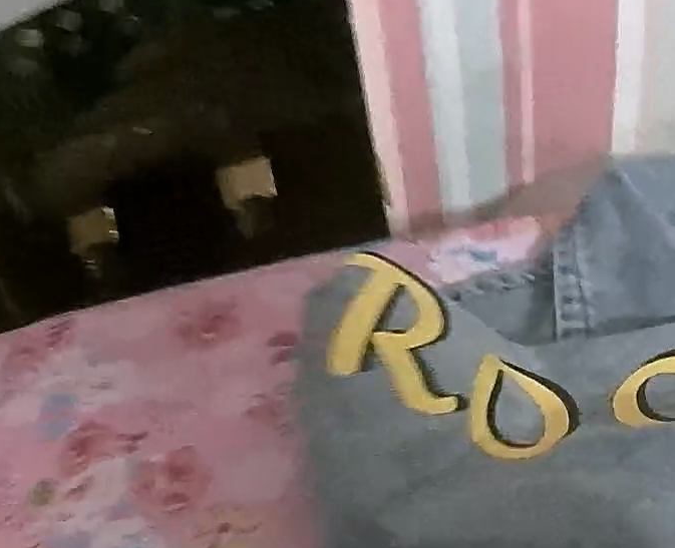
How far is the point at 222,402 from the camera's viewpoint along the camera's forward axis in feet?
0.876

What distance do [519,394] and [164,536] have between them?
0.142 metres

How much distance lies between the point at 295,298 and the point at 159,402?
8.6 cm

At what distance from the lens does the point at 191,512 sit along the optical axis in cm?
22.3

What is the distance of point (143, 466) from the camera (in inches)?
9.72

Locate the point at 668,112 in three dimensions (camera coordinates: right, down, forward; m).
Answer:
(0.429, -0.238, 0.735)

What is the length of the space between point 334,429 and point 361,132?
0.295 meters

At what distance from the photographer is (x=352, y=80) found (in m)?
0.402

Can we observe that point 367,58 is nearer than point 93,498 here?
No

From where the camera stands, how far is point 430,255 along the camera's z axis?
316 mm

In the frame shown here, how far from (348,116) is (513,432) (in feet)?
0.973

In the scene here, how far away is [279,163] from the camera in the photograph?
1.504ft

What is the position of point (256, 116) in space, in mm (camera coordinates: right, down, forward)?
(-59, -110, 422)

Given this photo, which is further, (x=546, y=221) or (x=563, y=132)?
(x=563, y=132)

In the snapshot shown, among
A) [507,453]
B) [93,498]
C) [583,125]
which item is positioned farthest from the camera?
[583,125]

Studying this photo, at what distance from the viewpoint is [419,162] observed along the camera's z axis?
787mm

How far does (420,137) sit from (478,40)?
144mm

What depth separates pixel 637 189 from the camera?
28.1cm

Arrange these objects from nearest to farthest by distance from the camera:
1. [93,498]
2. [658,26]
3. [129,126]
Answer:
[93,498] < [129,126] < [658,26]

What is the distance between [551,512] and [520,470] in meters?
0.019

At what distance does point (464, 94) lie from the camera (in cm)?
73.0

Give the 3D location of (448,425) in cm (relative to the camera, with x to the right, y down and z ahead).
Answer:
(3.1, 4.2, 16.9)

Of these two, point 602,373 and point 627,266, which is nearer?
point 602,373
